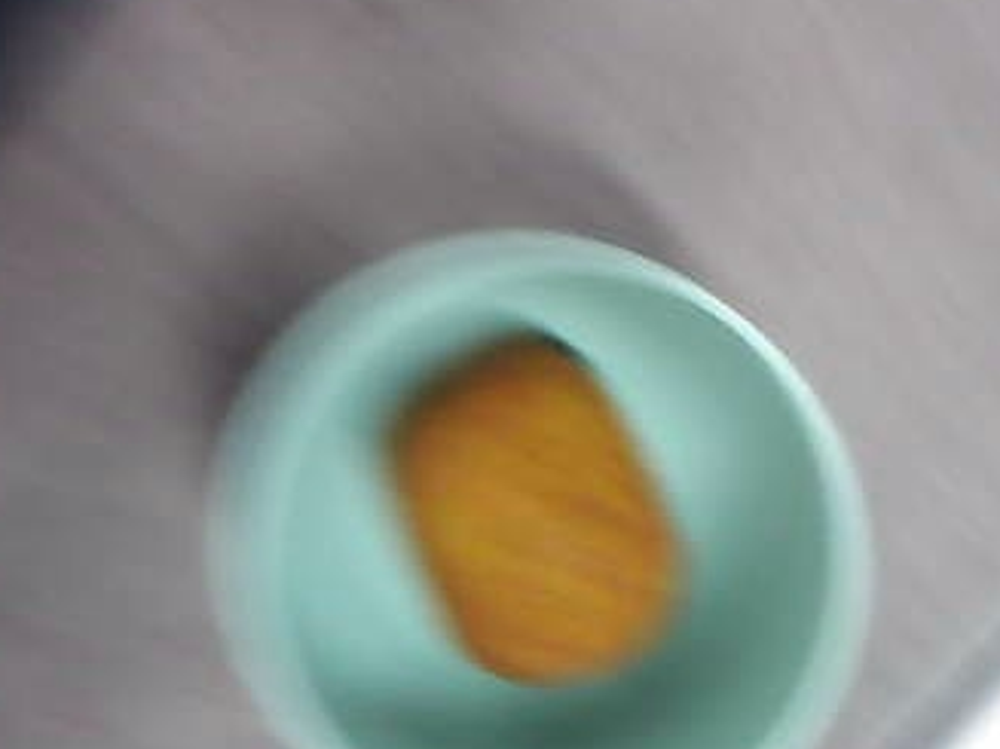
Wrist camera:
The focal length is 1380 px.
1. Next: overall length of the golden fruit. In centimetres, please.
7.3
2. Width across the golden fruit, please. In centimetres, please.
5.0
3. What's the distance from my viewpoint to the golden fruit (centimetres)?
28.2
